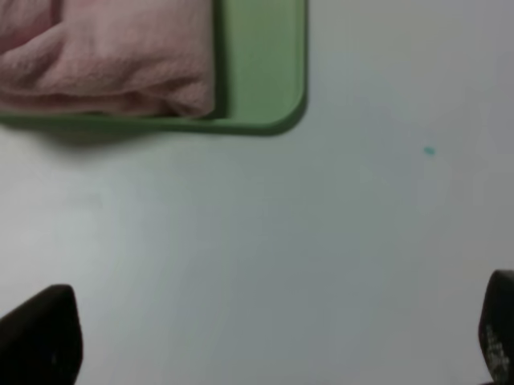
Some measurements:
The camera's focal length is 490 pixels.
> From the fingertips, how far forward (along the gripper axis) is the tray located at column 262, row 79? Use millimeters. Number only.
286
